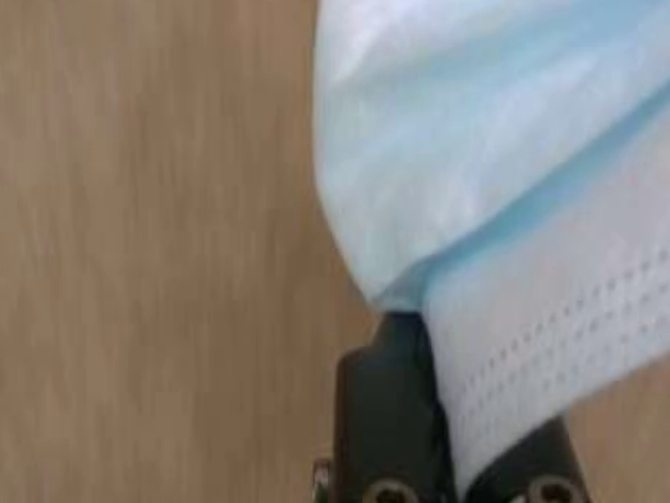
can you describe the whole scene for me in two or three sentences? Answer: a pale blue and white disposable face mask is pinched in the dark jaws of a gripper at the bottom of the view. behind it is a plain brown surface with a wood-like grain. the picture is a bit blurry, and the mask runs off the right side of the frame.
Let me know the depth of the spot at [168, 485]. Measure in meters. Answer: 0.223m
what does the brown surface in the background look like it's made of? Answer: wood or wood-look laminate
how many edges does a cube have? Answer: twelve edges
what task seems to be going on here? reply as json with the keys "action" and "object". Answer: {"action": "gripping or moving", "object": "disposable face mask"}
